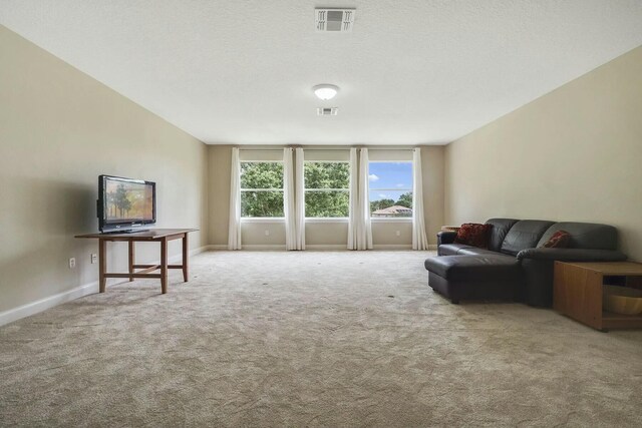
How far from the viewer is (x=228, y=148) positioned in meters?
7.74

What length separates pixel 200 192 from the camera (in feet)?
23.5

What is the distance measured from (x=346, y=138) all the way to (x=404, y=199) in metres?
2.23

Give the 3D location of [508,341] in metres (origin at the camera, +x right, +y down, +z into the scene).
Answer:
(1.39, 0.95, 2.30)

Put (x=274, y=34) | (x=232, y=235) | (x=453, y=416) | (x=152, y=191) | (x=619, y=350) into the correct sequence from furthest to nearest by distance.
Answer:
(x=232, y=235) → (x=152, y=191) → (x=274, y=34) → (x=619, y=350) → (x=453, y=416)

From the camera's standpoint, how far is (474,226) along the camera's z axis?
4.95m

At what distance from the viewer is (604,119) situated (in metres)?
3.34

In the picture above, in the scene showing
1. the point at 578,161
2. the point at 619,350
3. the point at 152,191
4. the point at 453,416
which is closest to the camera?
the point at 453,416

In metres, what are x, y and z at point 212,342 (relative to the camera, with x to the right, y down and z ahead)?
(-0.81, 0.95, 2.29)

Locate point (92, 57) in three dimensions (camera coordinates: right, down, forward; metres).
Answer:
(-2.39, -1.64, 3.22)

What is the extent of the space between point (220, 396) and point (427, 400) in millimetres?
1075

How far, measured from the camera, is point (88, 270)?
12.0ft

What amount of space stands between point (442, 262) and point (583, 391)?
178cm

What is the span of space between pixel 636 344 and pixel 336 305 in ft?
7.69

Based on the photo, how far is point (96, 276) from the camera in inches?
149

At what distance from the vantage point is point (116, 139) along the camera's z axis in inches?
164

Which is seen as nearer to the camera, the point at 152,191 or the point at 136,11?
the point at 136,11

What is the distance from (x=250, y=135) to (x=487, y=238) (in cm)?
502

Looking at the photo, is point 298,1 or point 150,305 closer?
point 298,1

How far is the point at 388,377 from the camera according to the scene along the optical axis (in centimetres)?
179

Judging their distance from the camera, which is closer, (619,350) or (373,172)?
(619,350)

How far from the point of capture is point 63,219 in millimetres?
3307

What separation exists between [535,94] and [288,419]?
4.92 m
